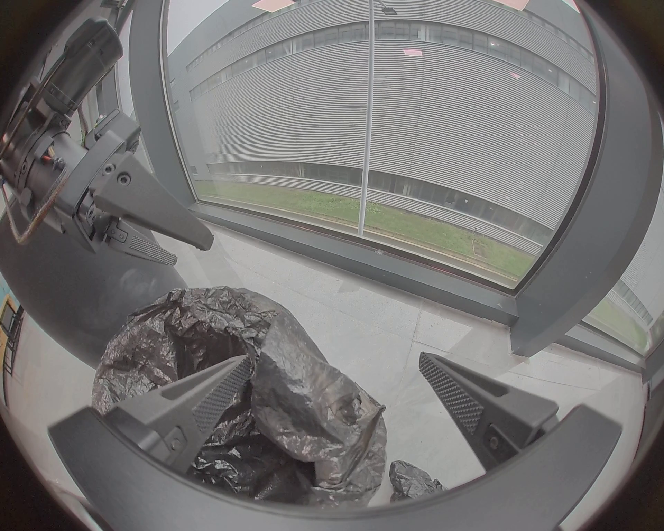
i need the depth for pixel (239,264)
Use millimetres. Pixel (239,264) appears at a camera distance of 513 millimetres.
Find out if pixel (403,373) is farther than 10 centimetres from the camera Yes
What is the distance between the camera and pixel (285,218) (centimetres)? From the lens, pixel (285,218) is about 59.1 centimetres away.
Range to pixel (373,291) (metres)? From where the picture was taken, pixel (373,291) is about 0.433 metres away.
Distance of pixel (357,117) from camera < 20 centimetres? No
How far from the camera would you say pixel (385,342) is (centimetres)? In camera coordinates, pixel (385,342) has a depth of 34.1 centimetres.
